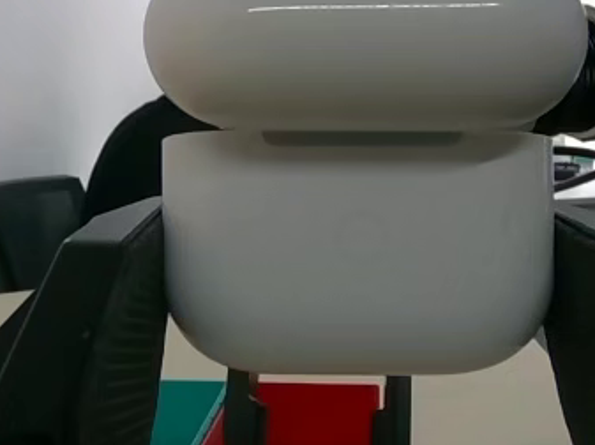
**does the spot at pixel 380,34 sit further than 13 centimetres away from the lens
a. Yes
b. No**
b

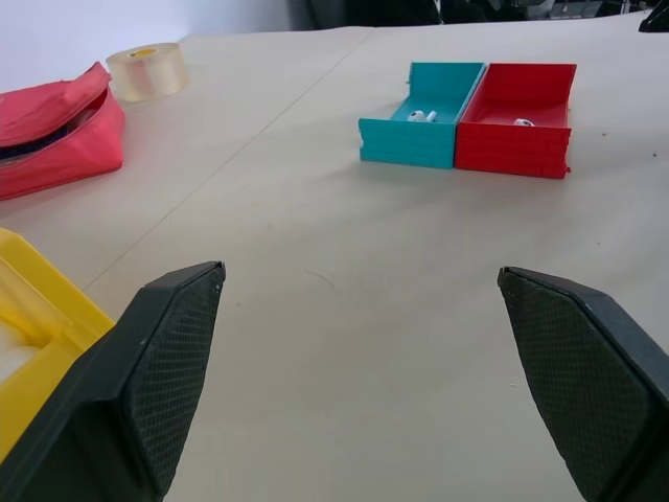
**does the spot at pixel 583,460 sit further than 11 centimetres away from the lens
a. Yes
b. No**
b

